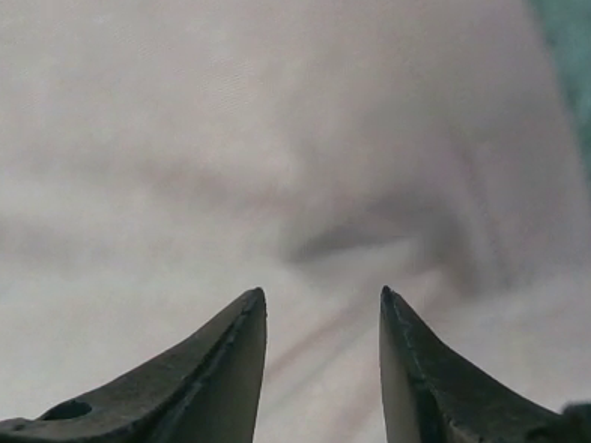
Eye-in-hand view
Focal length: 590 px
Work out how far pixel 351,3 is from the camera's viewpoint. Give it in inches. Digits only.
5
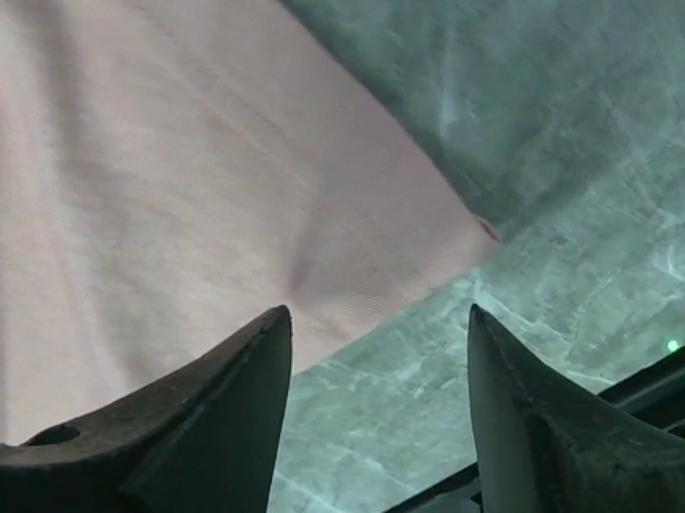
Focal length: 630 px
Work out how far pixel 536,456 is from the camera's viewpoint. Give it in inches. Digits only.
3
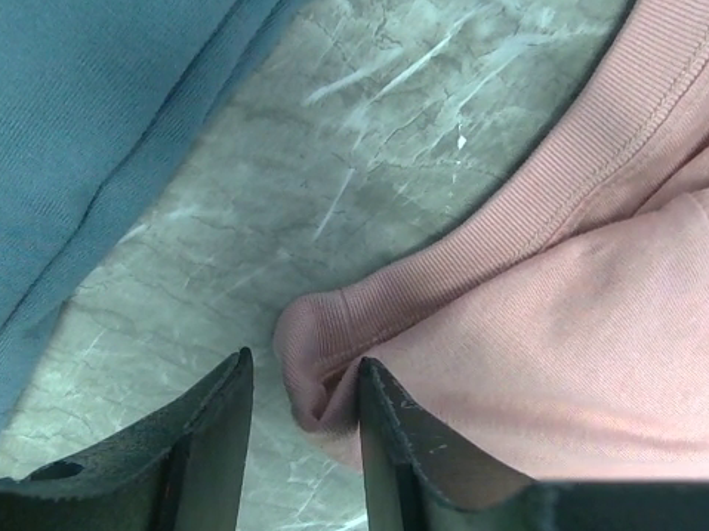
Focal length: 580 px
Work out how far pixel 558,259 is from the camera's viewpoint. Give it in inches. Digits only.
6
